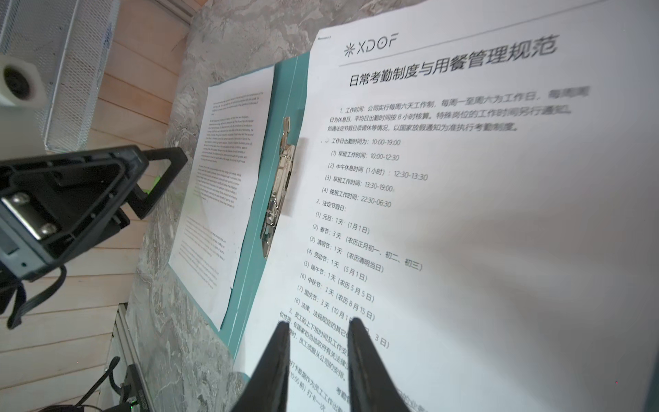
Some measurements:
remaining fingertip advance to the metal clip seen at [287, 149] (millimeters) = 148
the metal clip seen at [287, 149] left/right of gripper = left
